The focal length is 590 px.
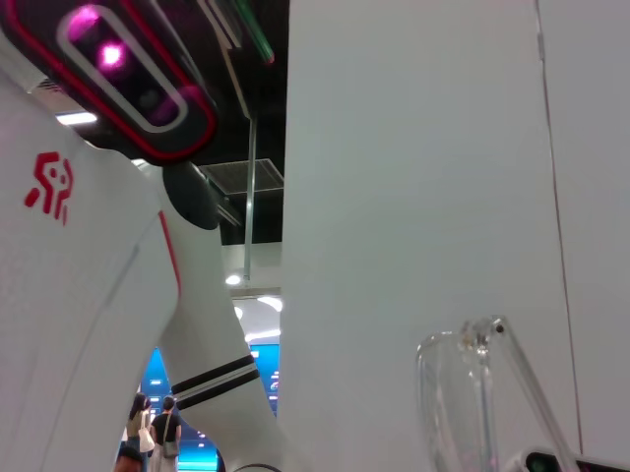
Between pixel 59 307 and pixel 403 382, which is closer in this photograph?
pixel 59 307

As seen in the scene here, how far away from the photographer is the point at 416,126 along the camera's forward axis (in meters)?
0.922

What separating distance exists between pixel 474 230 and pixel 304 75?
0.403 meters

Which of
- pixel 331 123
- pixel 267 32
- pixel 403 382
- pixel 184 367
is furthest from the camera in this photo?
pixel 267 32

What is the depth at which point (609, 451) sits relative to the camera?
2.348 ft

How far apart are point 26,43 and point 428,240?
0.684 meters

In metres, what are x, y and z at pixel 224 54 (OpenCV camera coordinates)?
(-0.635, -1.206, 3.935)

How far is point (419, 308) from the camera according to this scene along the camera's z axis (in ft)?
2.731

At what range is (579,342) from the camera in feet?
2.496

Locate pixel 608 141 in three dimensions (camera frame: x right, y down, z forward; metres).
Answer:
(0.392, -0.132, 0.821)

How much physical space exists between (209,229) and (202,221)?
0.011 metres

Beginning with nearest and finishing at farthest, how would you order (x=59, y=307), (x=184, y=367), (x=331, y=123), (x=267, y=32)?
(x=59, y=307) → (x=184, y=367) → (x=331, y=123) → (x=267, y=32)

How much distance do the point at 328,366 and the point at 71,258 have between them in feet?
1.950

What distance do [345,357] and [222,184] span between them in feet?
15.148

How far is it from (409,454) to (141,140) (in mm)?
614

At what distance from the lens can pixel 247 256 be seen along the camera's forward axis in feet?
16.417

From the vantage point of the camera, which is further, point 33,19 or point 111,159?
point 111,159

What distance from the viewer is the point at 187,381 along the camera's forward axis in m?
0.485

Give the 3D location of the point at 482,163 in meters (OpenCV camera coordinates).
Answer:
(0.234, -0.108, 0.870)

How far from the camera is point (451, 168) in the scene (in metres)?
0.882

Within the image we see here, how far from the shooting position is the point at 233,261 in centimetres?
523.5

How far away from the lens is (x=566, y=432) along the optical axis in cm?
73.2
